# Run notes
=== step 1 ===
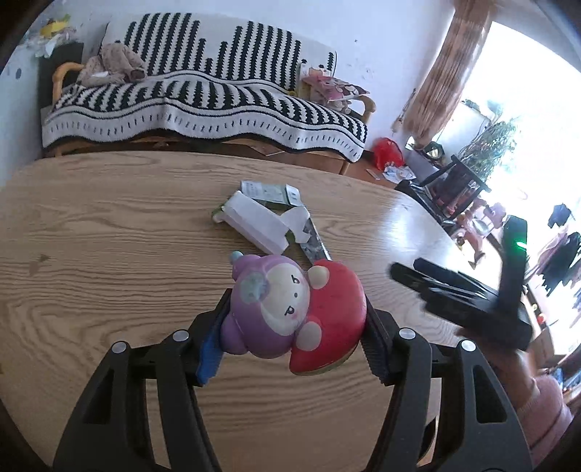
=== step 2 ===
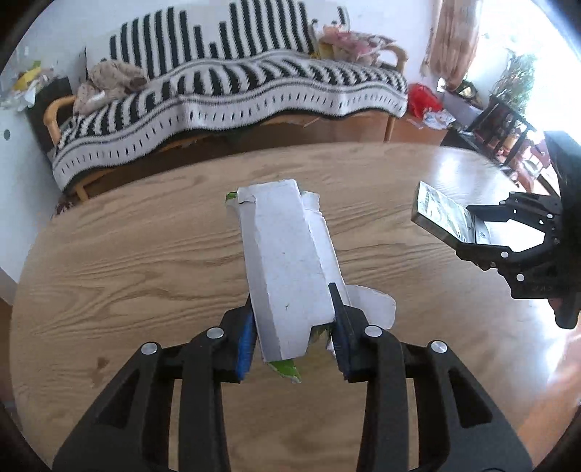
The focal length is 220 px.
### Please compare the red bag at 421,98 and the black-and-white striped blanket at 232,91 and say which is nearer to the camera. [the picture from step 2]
The black-and-white striped blanket.

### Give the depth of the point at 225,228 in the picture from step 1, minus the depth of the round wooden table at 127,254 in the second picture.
7.3 centimetres.

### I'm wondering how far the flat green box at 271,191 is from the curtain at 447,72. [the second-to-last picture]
249.3 centimetres.

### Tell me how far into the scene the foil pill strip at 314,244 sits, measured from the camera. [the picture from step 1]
29.6 centimetres.

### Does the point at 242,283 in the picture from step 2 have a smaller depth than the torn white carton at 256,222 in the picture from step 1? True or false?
True.

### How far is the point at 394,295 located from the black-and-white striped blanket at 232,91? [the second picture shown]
76.5 centimetres.

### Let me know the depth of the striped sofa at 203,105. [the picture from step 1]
72.3 centimetres.

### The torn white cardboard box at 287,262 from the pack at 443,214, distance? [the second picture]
15.5 centimetres.

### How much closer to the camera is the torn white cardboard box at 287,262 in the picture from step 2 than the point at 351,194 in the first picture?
37.8 centimetres.

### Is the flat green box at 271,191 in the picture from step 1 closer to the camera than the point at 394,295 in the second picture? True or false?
False.

